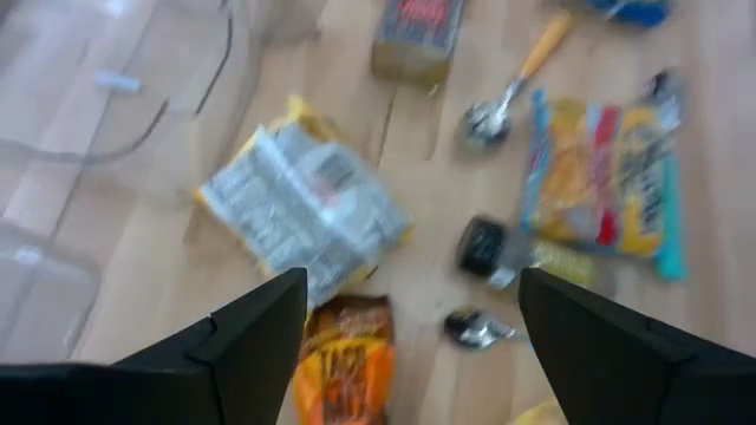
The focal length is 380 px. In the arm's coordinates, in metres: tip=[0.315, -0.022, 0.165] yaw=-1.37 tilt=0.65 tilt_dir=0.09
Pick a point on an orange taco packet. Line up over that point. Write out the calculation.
Orange taco packet: at (345, 370)
Spot straight below the gripper: (376, 312)
Gap right in the image: about -0.022 m
Gap up in the image: about -0.038 m
Image right, in the arm's axes = (cos(yaw), sin(yaw)) = (cos(-1.37), sin(-1.37)) = (0.199, -0.980)
Image up, in the arm's axes = (-sin(yaw), cos(yaw)) = (0.980, 0.199)
Move = gap right * image right + gap up * image up = -0.022 * (0.199, -0.980) + (-0.038) * (0.980, 0.199) = (-0.042, 0.014) m
New position = tip + move = (0.315, -0.022) + (-0.042, 0.014) = (0.273, -0.008) m
Length of the move = sqrt((-0.042)^2 + 0.014^2) = 0.044 m
Lined up already (within 0.02 m)? 0.044 >= 0.02, so no
